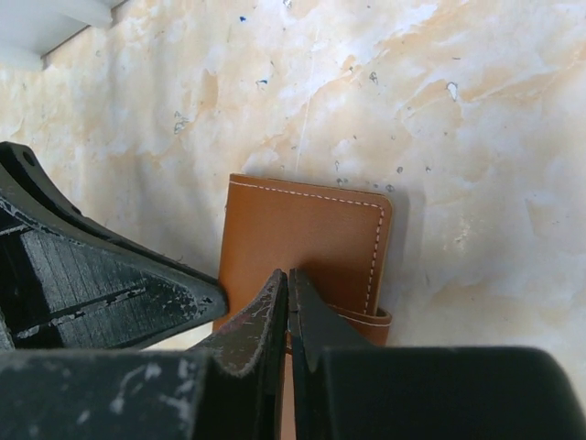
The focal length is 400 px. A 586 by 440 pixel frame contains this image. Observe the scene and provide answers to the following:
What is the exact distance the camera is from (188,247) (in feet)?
0.688

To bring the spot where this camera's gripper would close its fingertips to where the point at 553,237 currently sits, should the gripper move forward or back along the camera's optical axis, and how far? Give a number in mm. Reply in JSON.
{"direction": "back", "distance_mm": 31}

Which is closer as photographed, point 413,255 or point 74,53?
point 413,255

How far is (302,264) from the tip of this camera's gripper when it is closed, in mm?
8

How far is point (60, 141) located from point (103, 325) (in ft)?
0.597

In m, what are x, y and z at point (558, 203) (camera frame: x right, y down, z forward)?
(0.080, -0.005, 0.117)

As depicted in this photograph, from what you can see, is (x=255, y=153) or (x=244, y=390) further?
(x=255, y=153)

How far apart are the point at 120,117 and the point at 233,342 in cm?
20.6

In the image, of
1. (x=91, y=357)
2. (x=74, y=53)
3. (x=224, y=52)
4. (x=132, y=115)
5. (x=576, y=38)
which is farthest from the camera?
(x=74, y=53)

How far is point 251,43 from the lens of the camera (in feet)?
0.603

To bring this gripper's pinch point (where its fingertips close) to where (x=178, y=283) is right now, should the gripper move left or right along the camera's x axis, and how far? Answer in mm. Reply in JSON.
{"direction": "left", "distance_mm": 47}

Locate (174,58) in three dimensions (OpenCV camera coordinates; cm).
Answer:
(-6.4, -8.7, 21.4)

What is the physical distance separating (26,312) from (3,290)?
12mm

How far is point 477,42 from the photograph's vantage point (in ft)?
0.424

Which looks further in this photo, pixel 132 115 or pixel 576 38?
pixel 132 115

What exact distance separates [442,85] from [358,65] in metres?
0.034

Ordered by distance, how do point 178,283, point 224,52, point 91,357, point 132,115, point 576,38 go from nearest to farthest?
point 91,357 < point 576,38 < point 178,283 < point 224,52 < point 132,115

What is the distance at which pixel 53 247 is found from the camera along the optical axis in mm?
152

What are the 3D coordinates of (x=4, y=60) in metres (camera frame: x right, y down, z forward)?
(-0.202, -0.111, 0.278)

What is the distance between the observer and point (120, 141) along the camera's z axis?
0.243 metres

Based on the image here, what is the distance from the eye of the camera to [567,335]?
11.6cm

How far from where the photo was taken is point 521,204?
4.83 inches

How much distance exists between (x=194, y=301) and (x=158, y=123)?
4.24 inches

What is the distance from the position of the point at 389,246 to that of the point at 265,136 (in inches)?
2.97

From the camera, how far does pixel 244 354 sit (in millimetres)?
75

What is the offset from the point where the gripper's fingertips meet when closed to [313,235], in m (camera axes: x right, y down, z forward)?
(0.009, -0.016, 0.001)

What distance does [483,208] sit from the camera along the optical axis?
129mm
